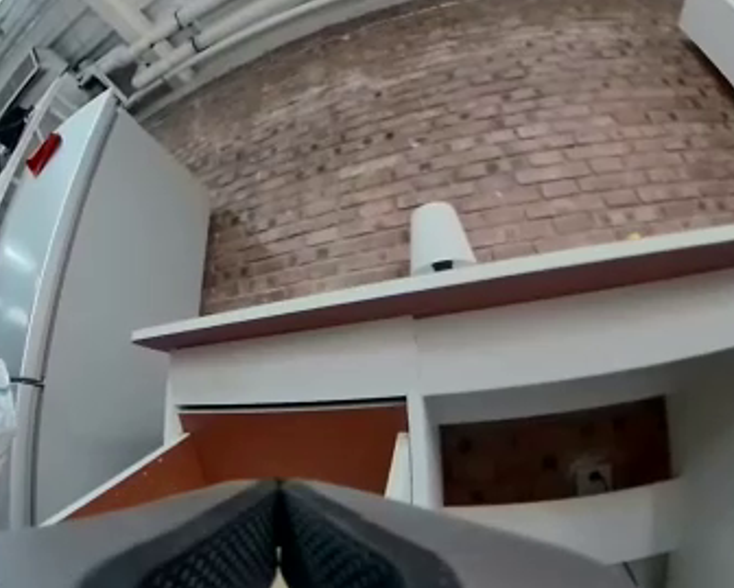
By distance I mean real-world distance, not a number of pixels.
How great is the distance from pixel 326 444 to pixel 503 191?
0.906m

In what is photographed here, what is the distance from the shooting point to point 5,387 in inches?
5.01

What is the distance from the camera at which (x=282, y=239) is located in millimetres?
1096

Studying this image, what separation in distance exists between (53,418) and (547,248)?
49.17 inches

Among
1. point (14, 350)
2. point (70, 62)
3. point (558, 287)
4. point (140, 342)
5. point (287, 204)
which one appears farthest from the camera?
point (70, 62)

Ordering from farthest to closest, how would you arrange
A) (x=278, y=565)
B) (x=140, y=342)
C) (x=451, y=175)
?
(x=451, y=175) → (x=140, y=342) → (x=278, y=565)

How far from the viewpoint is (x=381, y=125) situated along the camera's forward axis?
3.832 ft

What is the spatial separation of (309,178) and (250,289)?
18.15 inches

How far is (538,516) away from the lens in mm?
524

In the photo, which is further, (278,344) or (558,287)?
(278,344)

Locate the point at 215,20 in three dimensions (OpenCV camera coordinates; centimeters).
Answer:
(-72.2, -149.1, 136.9)

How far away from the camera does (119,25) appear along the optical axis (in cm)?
125.3

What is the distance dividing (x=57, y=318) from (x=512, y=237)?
3.737 ft

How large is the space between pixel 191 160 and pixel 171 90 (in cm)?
85.3

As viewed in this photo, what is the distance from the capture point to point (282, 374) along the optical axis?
34.6 centimetres

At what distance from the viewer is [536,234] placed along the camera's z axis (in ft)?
2.975

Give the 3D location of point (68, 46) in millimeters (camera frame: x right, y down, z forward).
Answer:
(-1863, -1742, 1353)

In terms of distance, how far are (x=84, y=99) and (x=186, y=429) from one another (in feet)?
7.887

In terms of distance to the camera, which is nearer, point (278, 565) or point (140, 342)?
point (278, 565)

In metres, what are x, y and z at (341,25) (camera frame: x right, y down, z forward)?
(-0.063, -1.421, 1.506)

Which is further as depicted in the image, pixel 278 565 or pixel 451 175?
pixel 451 175

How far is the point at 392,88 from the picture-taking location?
1.228m

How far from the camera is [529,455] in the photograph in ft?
2.261
